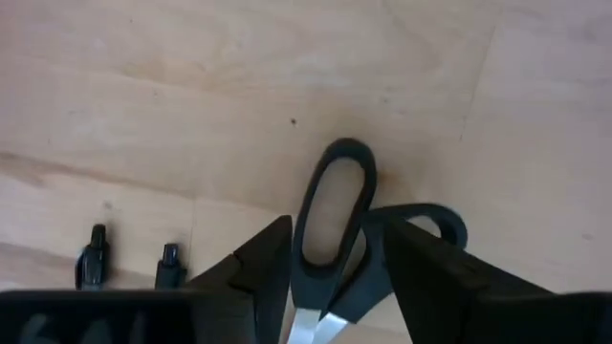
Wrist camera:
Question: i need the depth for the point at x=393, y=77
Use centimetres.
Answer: approximately 11.5 centimetres

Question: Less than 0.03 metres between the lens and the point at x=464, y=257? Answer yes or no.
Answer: no

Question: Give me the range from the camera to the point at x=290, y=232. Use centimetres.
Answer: approximately 9.3 centimetres

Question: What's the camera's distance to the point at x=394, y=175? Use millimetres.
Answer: approximately 122 millimetres

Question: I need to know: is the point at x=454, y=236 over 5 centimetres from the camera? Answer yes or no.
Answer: yes

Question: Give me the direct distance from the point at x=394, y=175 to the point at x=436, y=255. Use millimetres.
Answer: approximately 53 millimetres

